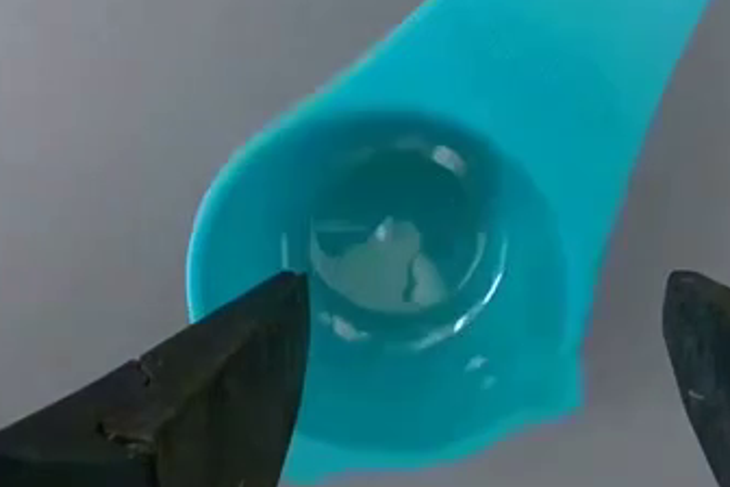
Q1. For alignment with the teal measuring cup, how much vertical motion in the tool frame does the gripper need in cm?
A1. 1.2 cm up

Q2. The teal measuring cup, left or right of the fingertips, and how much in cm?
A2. 1.0 cm left

